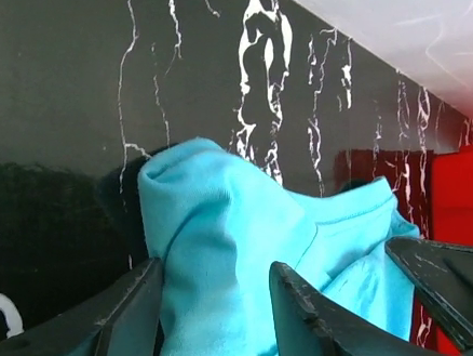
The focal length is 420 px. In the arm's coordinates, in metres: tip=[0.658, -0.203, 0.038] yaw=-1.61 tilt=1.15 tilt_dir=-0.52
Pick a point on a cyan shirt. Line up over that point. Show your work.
Cyan shirt: at (218, 205)
Where the gripper would land: (212, 273)
Gap right in the picture ≈ 0.000 m
Gap up in the picture ≈ 0.024 m
Picture right, in the arm's axes = (cos(yaw), sin(yaw)) = (cos(-1.61), sin(-1.61)) = (-0.039, -0.999)
Picture up, in the arm's axes = (-sin(yaw), cos(yaw)) = (0.999, -0.039)
Move = gap right × picture right + gap up × picture up = 0.000 × (-0.039, -0.999) + 0.024 × (0.999, -0.039) = (0.024, -0.001) m
Target = tip + move = (0.658, -0.203) + (0.024, -0.001) = (0.682, -0.204) m
Distance to move = √(0.024² + (-0.001)²) = 0.024 m
Lined up before the move (within 0.02 m)? 0.024 ≥ 0.02, so no
